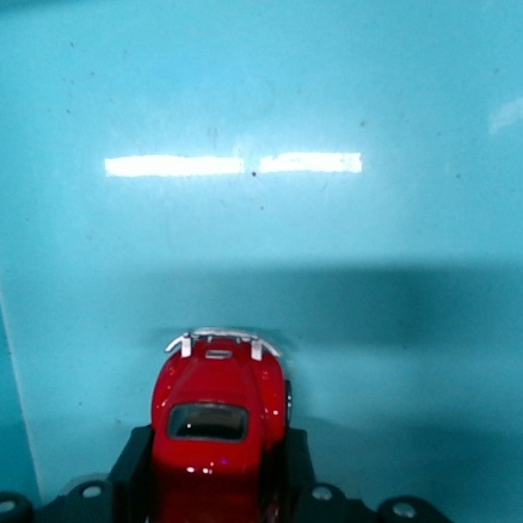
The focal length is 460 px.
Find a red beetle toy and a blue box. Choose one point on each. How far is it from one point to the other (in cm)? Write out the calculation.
Red beetle toy: pixel (214, 443), depth ≈ 12.9 cm
Blue box: pixel (274, 215), depth ≈ 16.5 cm
Gap in the image plane ≈ 7.2 cm
Depth gap = 16.5 − 12.9 = 3.6 cm
Distance = √(gap in the image plane² + depth gap²) = √(7.2² + 3.6²) = 8.0 cm
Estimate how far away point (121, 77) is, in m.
0.165
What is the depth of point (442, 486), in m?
0.170
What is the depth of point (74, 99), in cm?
16.8
